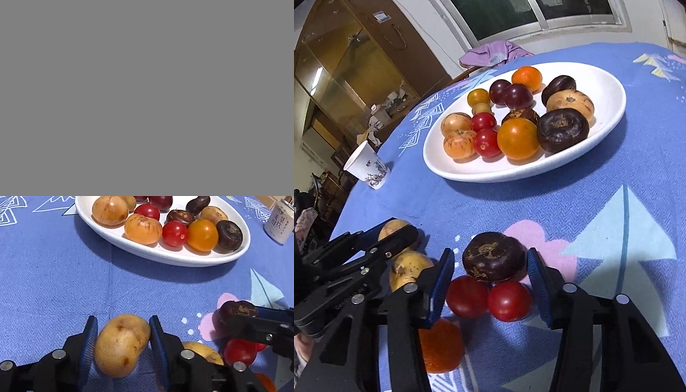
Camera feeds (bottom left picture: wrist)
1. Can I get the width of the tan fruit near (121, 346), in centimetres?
Side to side, the width of the tan fruit near (121, 346) is about 2.8 cm.
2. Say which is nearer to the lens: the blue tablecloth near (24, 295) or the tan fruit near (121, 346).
The nearer to the camera, of the blue tablecloth near (24, 295) and the tan fruit near (121, 346), is the tan fruit.
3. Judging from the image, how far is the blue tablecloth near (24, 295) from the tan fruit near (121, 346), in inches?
The tan fruit near (121, 346) lies at a distance from the blue tablecloth near (24, 295) of about 4.5 in.
